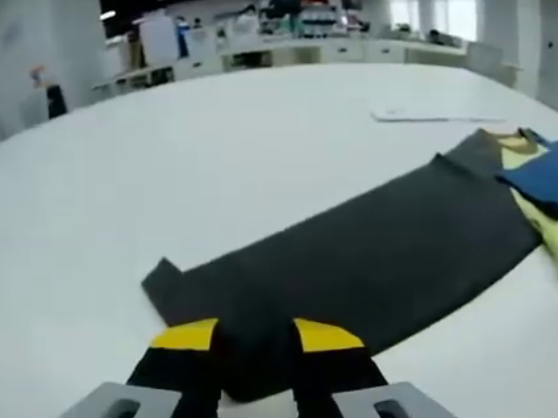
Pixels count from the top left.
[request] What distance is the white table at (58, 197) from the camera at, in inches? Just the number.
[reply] 10.6
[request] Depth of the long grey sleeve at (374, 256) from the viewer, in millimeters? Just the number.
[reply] 167
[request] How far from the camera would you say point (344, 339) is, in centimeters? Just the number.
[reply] 9.1
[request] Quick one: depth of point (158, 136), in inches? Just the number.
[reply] 15.3
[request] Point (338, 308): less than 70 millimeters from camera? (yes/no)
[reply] no
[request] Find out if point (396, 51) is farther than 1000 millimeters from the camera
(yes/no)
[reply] yes
